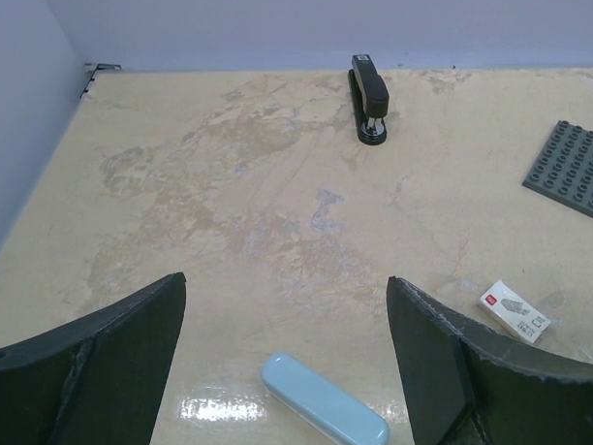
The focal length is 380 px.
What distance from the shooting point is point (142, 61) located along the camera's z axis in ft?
2.008

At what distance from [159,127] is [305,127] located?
0.197 meters

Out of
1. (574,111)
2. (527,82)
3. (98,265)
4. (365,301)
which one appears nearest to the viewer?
(365,301)

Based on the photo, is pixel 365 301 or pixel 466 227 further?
pixel 466 227

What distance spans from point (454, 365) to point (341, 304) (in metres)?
0.276

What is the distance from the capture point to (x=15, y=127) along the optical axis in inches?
19.01

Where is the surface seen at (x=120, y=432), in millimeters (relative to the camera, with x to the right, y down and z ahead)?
(-45, 53, 96)

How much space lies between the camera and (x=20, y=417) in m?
0.062

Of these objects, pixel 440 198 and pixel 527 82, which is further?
pixel 527 82

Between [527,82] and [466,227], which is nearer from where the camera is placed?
[466,227]

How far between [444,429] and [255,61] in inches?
23.44

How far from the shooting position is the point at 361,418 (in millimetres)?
256

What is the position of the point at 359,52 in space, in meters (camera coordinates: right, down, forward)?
(0.099, -0.264, 0.584)

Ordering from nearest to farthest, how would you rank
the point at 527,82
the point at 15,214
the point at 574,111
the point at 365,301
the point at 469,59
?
the point at 365,301 → the point at 15,214 → the point at 574,111 → the point at 527,82 → the point at 469,59

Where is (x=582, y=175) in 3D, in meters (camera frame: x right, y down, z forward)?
(0.327, -0.053, 0.419)

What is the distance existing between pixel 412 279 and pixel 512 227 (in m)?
0.131

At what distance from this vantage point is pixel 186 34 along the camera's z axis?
1.886 feet

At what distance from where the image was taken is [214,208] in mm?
427

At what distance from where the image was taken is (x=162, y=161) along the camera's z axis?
474 mm

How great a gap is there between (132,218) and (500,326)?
391mm

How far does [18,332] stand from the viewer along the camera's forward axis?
35.4 centimetres

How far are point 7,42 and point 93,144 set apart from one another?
0.155m

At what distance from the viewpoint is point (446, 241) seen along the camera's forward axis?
0.388 meters
